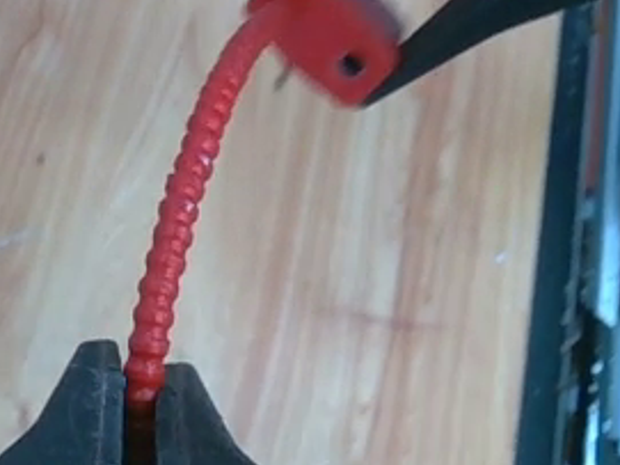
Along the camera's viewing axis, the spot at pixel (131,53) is 40.7cm out.
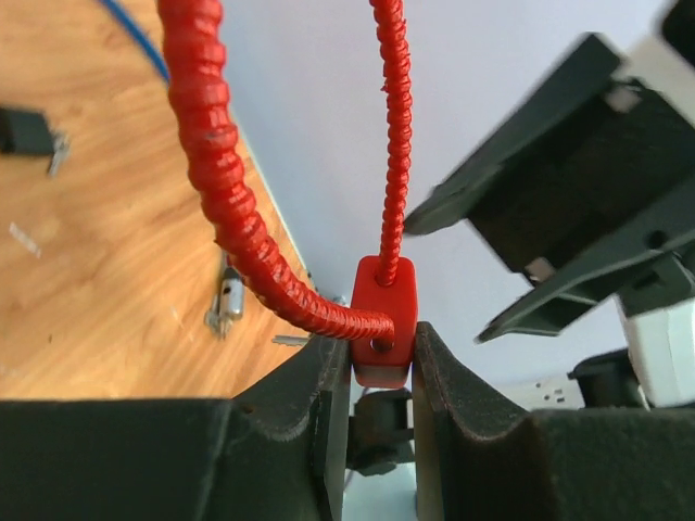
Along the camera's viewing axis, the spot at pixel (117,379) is 37.8cm out.
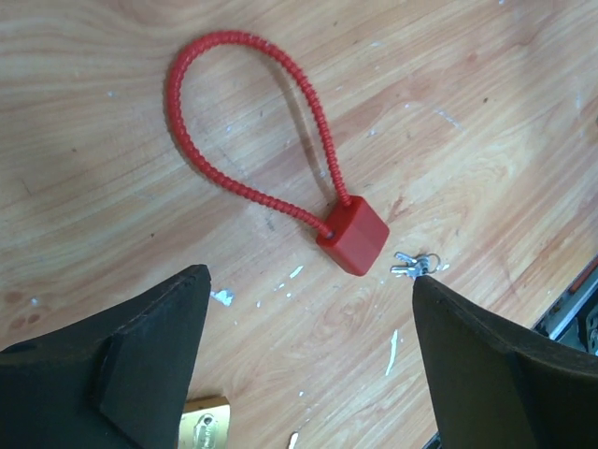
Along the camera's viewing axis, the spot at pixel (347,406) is 26.5cm out.
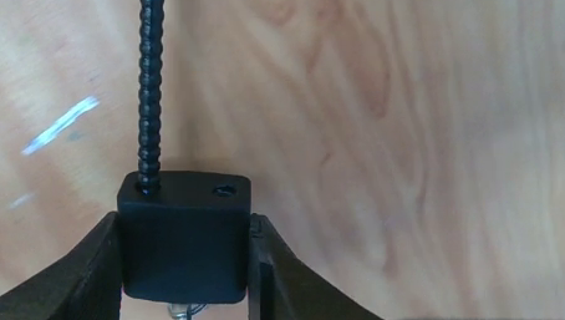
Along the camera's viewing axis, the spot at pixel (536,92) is 15.2cm out.
